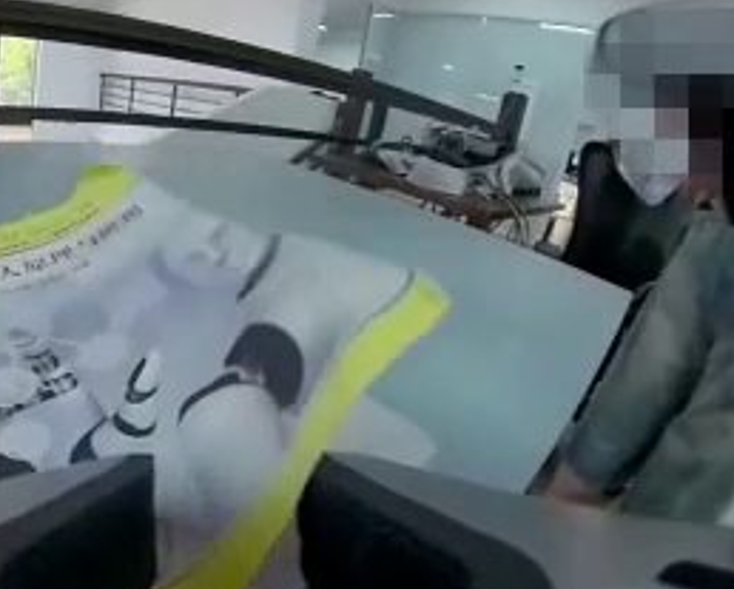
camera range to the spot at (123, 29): 0.74 metres
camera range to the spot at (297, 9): 3.81 metres
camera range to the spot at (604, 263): 1.57 metres
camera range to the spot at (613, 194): 1.51 metres
